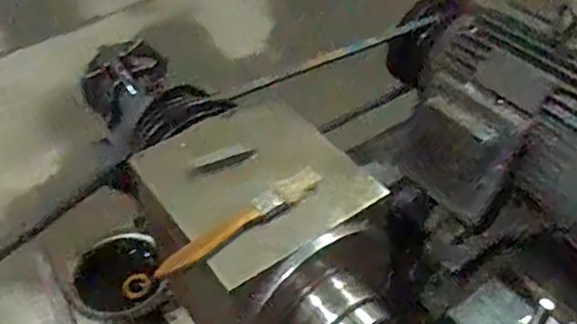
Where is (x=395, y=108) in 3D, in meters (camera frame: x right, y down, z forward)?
(0.148, -0.073, 0.805)

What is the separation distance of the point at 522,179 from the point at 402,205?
0.445ft

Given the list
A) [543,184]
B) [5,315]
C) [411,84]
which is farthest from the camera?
[5,315]

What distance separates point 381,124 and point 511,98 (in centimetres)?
21.2

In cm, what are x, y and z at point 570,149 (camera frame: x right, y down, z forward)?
(28.2, -1.2, 58.5)

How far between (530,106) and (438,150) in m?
0.107

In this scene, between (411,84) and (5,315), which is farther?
(5,315)

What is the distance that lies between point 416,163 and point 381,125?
0.133 m

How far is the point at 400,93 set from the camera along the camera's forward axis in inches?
31.53

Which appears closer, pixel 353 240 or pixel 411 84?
pixel 353 240

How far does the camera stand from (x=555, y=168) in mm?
594

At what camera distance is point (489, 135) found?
0.622 m

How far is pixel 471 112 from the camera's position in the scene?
630mm

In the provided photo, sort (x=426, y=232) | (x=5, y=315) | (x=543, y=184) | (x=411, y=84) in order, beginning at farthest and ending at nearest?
(x=5, y=315) → (x=411, y=84) → (x=426, y=232) → (x=543, y=184)

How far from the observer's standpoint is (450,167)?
2.148 feet

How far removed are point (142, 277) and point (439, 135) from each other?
40.7 centimetres

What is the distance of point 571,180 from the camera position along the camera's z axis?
0.589 meters

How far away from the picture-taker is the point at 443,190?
666 millimetres

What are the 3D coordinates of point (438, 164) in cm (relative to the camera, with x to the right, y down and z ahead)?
(17.0, 0.3, 66.0)

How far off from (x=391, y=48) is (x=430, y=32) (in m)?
0.056

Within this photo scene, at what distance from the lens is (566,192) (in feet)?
1.945

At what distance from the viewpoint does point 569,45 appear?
2.002 feet

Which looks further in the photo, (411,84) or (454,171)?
(411,84)
